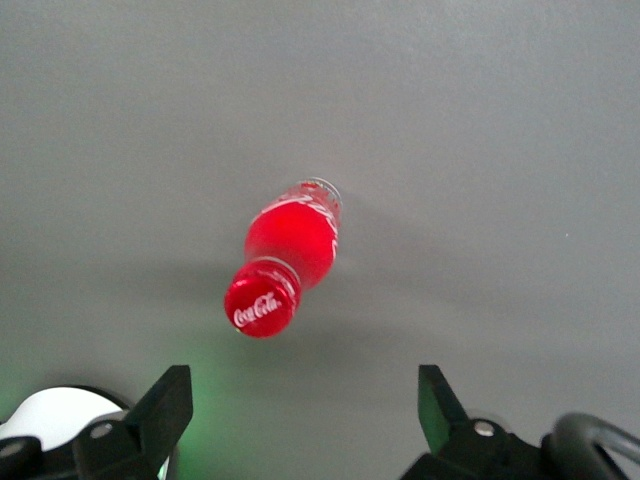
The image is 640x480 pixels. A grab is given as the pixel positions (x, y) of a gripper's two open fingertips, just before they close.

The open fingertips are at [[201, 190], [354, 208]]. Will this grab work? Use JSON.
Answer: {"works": false, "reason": "misses"}

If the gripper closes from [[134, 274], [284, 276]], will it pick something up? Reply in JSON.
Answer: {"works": false, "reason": "finger_hits_object"}

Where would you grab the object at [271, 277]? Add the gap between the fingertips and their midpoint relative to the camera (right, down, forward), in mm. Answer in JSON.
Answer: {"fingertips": [[227, 237], [332, 284]], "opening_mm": 49, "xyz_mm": [-19, 9, 163]}

